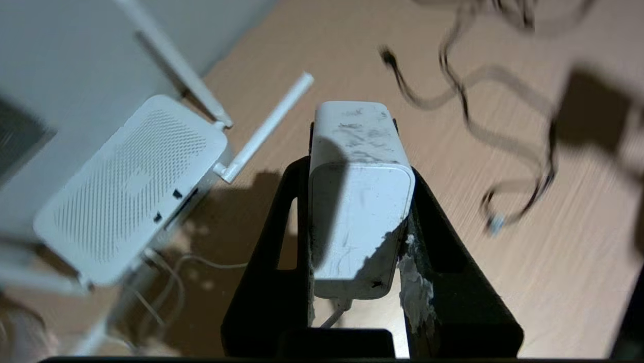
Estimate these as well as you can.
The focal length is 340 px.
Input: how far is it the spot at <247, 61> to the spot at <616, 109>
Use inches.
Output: 18
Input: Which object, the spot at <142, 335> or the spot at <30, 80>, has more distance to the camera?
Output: spot at <142, 335>
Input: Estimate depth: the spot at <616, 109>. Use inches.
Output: 15
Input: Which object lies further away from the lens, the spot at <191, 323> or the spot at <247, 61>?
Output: spot at <247, 61>
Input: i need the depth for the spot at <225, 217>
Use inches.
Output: 15
